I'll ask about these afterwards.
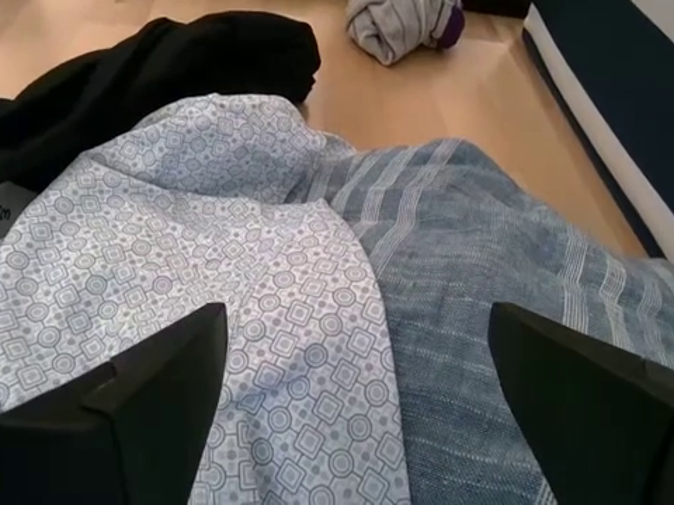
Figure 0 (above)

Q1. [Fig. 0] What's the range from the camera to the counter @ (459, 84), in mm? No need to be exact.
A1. 407 millimetres.

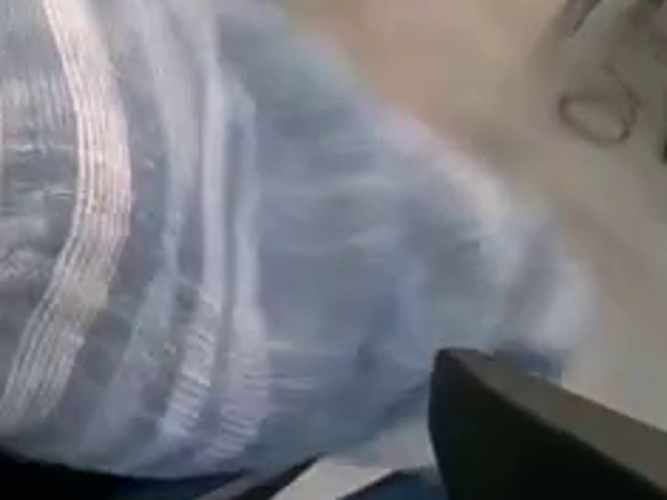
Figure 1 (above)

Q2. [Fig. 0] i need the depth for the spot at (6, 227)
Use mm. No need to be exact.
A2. 177 millimetres.

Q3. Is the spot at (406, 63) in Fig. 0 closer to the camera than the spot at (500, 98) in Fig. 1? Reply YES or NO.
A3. YES.

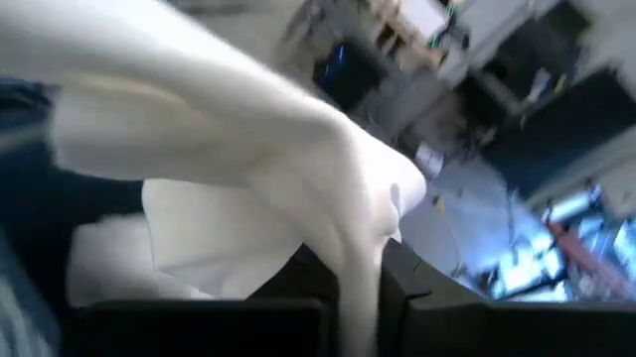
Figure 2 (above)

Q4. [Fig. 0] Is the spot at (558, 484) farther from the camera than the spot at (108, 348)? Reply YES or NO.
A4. NO.

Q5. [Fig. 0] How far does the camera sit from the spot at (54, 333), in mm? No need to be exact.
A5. 152 millimetres.

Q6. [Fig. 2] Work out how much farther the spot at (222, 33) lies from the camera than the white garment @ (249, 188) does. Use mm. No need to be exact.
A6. 2314 millimetres.

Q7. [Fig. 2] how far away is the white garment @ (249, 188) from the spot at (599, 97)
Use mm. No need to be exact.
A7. 3793 millimetres.

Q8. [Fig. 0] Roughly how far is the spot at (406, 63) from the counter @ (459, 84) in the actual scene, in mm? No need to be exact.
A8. 52 millimetres.

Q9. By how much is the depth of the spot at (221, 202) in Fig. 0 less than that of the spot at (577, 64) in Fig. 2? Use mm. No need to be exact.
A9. 2641 millimetres.

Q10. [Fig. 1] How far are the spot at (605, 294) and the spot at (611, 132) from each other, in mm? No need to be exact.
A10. 665 millimetres.

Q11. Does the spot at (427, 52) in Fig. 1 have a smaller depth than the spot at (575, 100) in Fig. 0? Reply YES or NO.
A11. NO.

